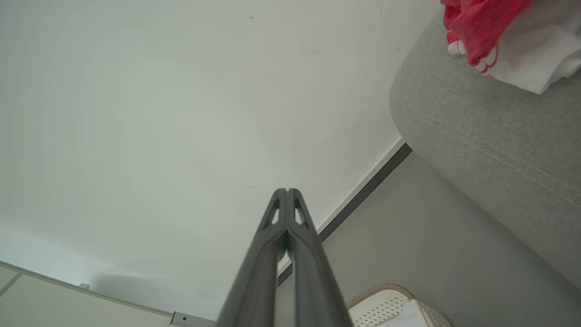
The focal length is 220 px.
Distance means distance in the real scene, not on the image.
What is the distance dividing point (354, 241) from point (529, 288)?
1.484 feet

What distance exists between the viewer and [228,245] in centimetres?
87.7

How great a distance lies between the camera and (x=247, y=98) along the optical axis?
594 mm

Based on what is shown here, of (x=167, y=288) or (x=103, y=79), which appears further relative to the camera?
(x=167, y=288)

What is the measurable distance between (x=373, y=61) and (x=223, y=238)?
0.77m

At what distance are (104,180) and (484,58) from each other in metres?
0.91

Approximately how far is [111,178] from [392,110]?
80.8 centimetres

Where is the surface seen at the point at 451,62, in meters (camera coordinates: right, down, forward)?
(0.191, -0.139, 0.252)

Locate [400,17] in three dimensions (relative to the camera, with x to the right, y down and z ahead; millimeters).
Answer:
(269, -395, 521)

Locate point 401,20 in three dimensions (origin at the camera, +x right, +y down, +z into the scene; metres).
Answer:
(0.273, -0.390, 0.525)

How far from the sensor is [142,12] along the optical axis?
1.566 feet

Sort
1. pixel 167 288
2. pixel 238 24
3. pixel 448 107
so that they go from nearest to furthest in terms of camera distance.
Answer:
1. pixel 448 107
2. pixel 238 24
3. pixel 167 288

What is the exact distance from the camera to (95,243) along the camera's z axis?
83.0cm

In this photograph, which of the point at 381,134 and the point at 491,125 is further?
the point at 381,134

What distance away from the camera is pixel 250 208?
79.0 cm

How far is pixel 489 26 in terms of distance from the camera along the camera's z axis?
134mm

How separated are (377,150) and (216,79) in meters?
0.52

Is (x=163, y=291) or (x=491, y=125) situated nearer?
(x=491, y=125)

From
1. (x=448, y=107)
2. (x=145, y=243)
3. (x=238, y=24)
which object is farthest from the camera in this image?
(x=145, y=243)

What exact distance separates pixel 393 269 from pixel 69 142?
974 mm

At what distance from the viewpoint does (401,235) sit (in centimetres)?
61.7

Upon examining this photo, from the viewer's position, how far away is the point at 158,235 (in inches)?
32.56

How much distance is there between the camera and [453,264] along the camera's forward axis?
47.3 centimetres
